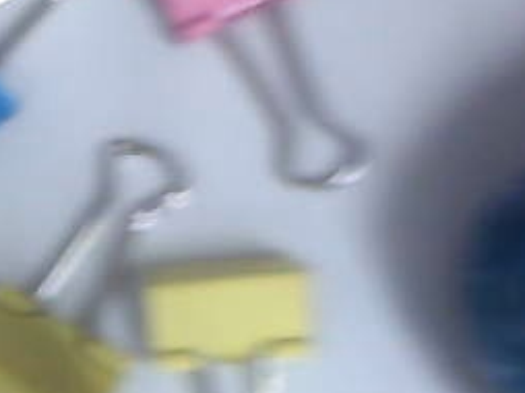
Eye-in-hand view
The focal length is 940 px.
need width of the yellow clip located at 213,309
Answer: 1.6 cm
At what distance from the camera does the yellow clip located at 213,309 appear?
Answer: 14.9 cm
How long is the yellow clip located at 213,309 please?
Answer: 2.6 cm
